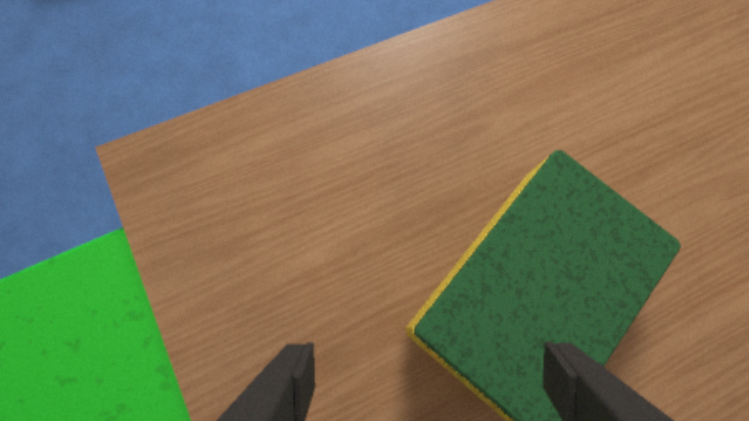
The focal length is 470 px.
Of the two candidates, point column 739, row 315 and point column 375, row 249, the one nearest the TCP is point column 375, row 249.
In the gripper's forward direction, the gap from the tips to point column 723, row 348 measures 62 millimeters.
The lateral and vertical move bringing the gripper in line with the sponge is 43 millimeters to the right and 12 millimeters up.
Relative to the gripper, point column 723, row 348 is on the right.
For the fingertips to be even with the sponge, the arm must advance 34 millimeters.
